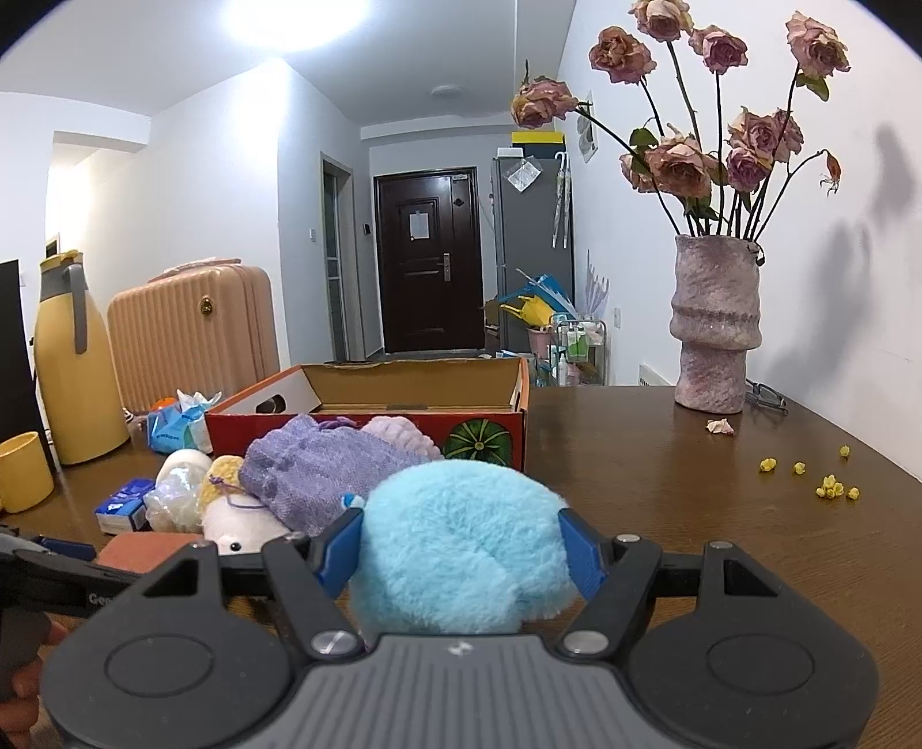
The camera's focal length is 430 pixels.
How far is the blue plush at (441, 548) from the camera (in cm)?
13.0
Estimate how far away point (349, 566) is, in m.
0.110
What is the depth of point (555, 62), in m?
2.286
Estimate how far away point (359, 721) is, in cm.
4.0
